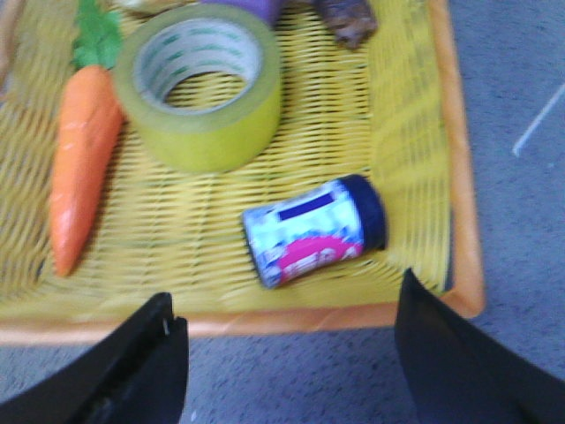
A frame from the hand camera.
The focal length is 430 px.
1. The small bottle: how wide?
Approximately 1.6 in.
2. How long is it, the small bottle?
Approximately 3.1 in.
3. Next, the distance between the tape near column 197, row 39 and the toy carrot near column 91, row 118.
Approximately 3.7 in.
